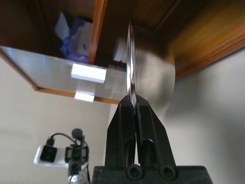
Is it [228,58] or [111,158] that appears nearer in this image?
[111,158]

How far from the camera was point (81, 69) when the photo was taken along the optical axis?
0.262m

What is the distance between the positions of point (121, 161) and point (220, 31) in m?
0.190

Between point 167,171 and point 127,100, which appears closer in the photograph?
point 167,171

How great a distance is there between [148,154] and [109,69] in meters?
0.214

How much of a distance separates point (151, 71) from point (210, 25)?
0.122 m

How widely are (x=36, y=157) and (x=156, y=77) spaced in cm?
38.3

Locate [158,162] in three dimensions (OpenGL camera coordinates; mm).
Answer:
(16, -29, -62)

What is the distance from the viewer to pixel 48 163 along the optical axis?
375 mm

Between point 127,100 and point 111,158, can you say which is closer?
point 111,158

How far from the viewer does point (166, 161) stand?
6.2 centimetres

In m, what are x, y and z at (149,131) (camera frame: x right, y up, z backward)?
(0.013, -0.019, -0.070)

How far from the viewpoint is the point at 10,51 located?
25.2cm

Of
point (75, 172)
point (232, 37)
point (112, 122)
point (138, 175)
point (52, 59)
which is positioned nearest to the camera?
point (138, 175)

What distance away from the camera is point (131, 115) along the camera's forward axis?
8.0 cm

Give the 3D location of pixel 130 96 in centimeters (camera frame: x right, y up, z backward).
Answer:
(0.6, -0.3, -9.5)

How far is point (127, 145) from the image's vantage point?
6.8 cm

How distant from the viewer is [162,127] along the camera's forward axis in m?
0.074

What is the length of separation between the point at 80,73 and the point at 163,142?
0.734 ft

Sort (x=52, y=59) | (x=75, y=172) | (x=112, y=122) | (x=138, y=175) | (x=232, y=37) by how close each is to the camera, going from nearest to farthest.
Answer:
(x=138, y=175) → (x=112, y=122) → (x=232, y=37) → (x=52, y=59) → (x=75, y=172)

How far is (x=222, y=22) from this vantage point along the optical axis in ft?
0.549

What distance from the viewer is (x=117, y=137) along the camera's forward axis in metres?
0.069
